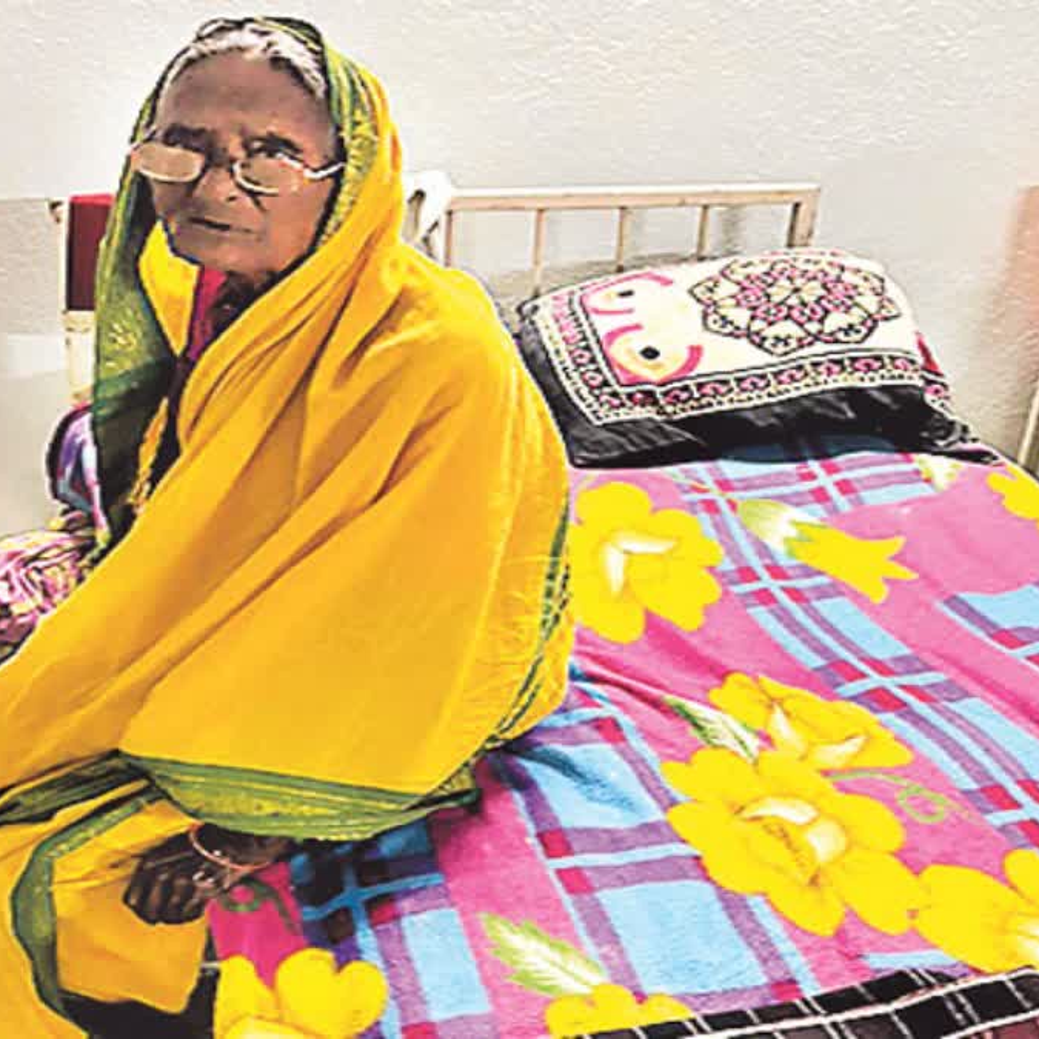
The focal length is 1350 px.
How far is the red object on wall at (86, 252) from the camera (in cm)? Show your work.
Edge pixels: (90, 193), (82, 311)
Physical size ≈ 16.4 cm
Size in the image = √((90 − 82)² + (311 − 193)²) = 118 px
Distance = focal length × physical size / size in the image = 1350 × 16.4 / 118 = 187.6 cm
